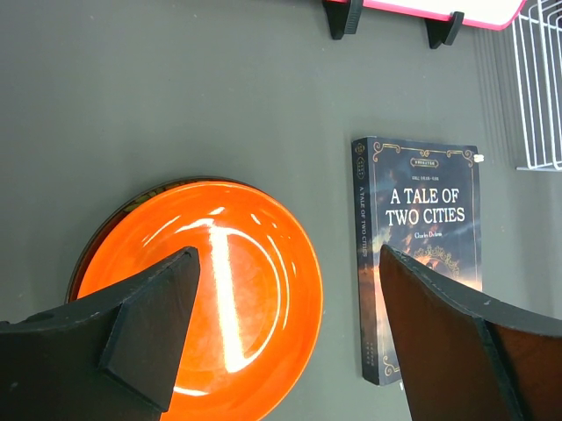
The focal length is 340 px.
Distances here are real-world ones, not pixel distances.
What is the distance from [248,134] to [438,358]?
7.86 inches

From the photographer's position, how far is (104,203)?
0.658 ft

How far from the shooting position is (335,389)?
28.2 centimetres

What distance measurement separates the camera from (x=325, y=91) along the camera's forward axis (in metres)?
0.291

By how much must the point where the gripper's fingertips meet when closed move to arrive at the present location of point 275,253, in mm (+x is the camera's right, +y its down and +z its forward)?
(-8, 11, 96)

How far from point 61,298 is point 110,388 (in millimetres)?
139

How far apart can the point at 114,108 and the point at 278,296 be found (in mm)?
164

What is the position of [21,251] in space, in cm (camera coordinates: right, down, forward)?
(-13.9, 2.1, 17.9)

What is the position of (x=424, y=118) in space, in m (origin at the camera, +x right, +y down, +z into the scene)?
(0.146, -0.097, 0.358)

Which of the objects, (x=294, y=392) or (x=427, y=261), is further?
(x=427, y=261)

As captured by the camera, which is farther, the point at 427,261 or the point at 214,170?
the point at 427,261

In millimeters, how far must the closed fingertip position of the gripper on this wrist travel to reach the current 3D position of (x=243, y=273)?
95

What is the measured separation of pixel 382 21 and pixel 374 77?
0.060 meters

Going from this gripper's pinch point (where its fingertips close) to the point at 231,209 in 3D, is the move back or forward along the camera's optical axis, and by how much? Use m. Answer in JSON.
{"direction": "forward", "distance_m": 0.075}

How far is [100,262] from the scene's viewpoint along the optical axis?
0.174 meters

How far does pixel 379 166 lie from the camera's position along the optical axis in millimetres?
293

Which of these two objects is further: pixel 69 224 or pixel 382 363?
pixel 382 363

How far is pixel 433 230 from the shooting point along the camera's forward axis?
12.73 inches

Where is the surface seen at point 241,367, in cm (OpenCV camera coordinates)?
(-2.9, 10.5, 23.0)

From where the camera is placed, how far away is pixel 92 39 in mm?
201

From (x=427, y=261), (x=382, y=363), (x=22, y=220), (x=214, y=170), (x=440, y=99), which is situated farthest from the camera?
(x=440, y=99)

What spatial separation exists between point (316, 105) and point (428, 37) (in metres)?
0.183

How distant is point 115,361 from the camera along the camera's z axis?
7.9 cm

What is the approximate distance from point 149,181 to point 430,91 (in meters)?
0.305

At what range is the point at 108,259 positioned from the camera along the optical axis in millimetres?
178

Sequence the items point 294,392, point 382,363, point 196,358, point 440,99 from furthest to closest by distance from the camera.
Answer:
point 440,99, point 382,363, point 294,392, point 196,358

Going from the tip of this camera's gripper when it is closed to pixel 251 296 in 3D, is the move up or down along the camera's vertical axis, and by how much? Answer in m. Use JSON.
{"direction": "down", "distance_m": 0.040}
